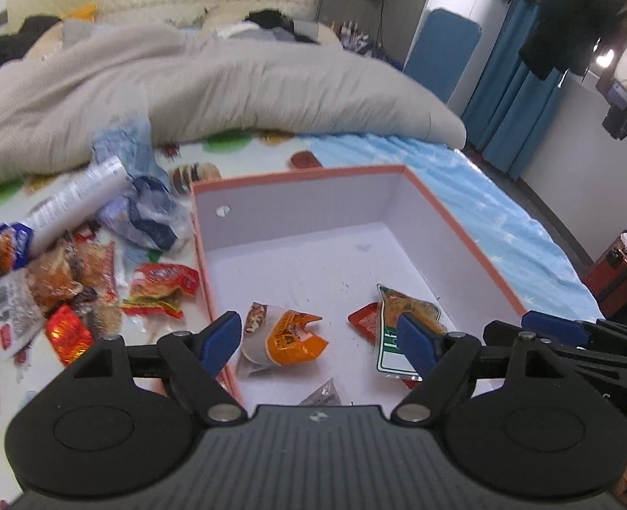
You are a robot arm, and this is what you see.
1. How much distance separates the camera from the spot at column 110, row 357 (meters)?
0.078m
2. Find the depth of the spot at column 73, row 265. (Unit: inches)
13.1in
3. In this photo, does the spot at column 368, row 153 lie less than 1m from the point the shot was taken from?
yes
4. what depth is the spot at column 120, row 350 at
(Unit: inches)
3.1in
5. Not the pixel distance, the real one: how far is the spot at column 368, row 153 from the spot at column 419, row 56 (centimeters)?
124.5cm
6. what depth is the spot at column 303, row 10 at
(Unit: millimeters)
1438mm
